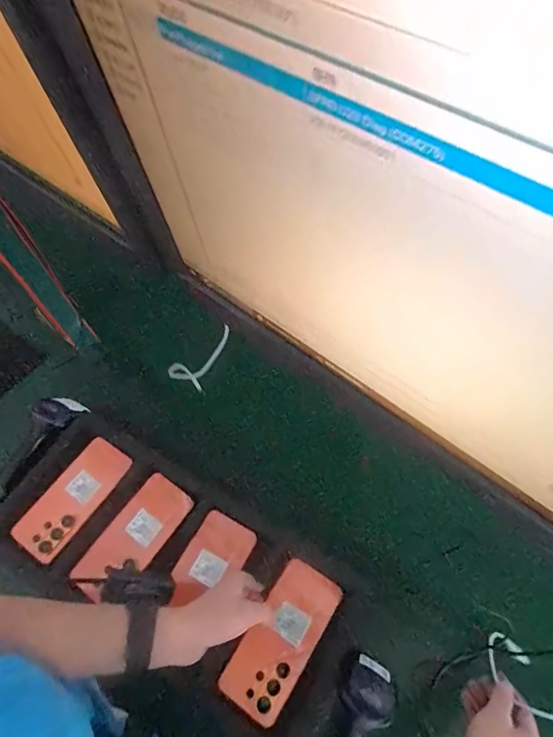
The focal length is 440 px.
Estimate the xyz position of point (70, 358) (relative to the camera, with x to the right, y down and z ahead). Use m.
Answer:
(-0.367, -0.018, 0.785)

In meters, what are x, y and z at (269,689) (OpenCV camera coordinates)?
(-0.008, 0.372, 0.495)

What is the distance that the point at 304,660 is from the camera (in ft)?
1.661

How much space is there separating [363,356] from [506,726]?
0.430m

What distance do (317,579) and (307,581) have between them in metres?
0.013

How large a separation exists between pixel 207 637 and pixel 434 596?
0.288 metres

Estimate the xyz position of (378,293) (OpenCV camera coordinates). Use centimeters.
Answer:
(5.6, -4.1, 23.9)

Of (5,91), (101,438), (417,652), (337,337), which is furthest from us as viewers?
(101,438)

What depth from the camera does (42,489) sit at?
627 mm

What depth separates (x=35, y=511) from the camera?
0.599 metres

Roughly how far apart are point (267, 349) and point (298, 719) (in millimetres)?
444

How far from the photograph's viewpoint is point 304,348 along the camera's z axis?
24.4 cm

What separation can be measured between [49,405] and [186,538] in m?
0.299

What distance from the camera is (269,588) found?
1.758 ft

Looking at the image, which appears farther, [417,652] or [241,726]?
[417,652]

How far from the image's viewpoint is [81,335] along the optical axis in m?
0.773

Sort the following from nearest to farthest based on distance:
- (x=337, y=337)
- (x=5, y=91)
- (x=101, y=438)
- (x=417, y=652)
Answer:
(x=337, y=337) → (x=5, y=91) → (x=417, y=652) → (x=101, y=438)

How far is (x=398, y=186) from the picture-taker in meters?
0.193

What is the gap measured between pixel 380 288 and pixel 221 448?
42.6 cm

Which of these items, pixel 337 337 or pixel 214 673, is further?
pixel 214 673

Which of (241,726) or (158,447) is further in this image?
(158,447)

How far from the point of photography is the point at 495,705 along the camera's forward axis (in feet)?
1.426

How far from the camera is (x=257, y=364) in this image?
617mm
